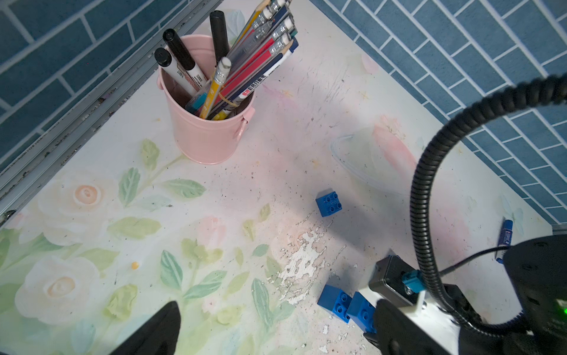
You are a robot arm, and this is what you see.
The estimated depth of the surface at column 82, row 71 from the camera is 0.281 m.
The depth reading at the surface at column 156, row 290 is 0.243 m.
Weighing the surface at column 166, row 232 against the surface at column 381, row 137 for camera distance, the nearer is the surface at column 166, row 232.
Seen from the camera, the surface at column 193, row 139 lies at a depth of 0.231 m.
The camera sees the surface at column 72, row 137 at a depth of 0.261 m.
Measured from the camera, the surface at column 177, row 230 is 0.264 m away.
